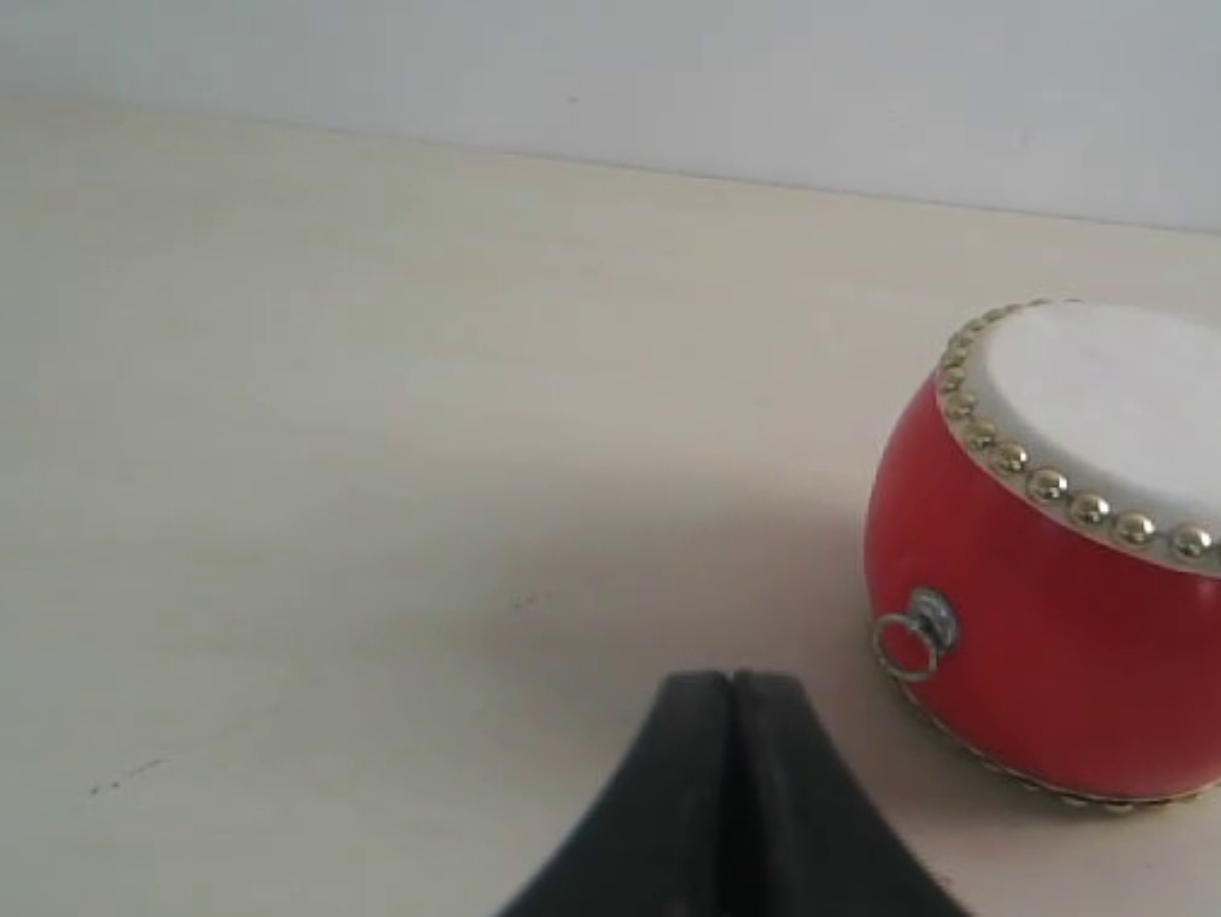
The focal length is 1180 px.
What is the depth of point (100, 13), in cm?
61.8
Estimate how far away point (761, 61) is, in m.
0.646
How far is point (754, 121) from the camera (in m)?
0.667
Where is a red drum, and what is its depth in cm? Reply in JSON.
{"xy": [1128, 520], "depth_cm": 28.5}
